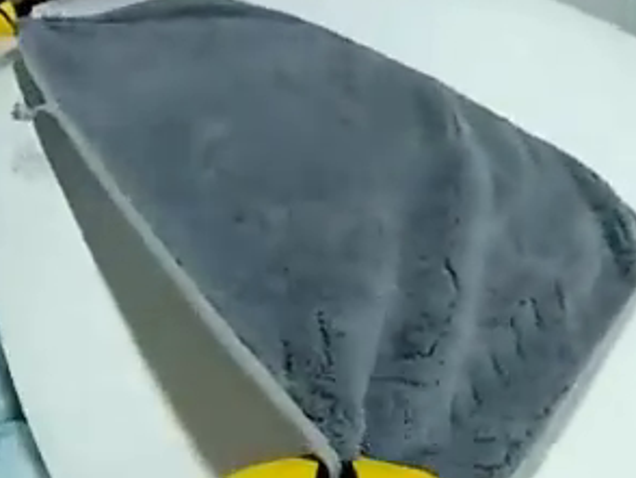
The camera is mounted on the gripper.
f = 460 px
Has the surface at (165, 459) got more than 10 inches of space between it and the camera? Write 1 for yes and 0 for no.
0
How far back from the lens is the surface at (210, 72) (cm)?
37.7
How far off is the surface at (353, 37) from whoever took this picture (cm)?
49.8
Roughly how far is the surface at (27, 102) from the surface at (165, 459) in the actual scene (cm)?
39.0
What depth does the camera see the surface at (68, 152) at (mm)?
312
